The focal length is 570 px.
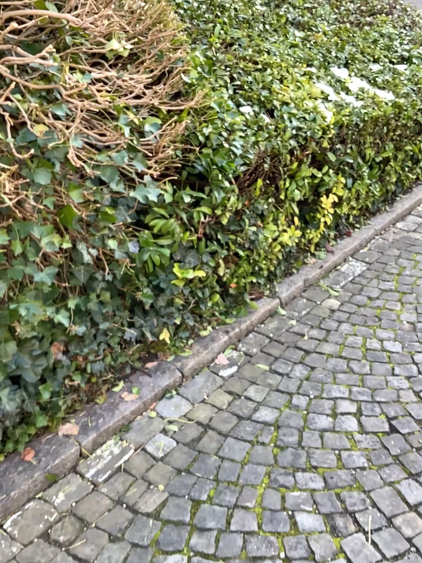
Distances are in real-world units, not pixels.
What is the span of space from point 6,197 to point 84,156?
36 centimetres

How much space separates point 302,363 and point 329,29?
284cm

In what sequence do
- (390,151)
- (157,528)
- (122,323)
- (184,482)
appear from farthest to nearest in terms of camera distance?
(390,151), (122,323), (184,482), (157,528)

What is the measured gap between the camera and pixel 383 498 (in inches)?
74.4

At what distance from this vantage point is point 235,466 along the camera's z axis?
6.72 ft

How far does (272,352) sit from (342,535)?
99 cm

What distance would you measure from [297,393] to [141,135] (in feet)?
4.14

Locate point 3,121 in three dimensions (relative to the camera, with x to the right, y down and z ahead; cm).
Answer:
(-68, -53, 189)

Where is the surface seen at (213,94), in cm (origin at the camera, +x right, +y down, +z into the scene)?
(1, -80, 245)

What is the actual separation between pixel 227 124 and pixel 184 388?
120 centimetres

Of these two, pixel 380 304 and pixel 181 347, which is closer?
pixel 181 347

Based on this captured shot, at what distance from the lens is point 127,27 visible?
2243 millimetres

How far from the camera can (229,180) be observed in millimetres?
2684

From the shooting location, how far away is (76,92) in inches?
83.3

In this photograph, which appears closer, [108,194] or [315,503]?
[315,503]

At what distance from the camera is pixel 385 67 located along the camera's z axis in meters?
4.29

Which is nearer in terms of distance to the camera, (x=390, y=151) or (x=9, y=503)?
(x=9, y=503)

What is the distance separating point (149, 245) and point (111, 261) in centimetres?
25

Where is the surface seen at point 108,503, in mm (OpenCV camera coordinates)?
(-340, 739, 1922)

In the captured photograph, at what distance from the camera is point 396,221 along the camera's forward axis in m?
3.96

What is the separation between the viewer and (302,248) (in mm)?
3347

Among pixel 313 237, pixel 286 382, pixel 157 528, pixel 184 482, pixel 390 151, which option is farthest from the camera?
pixel 390 151

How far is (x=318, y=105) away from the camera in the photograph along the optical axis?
333 cm
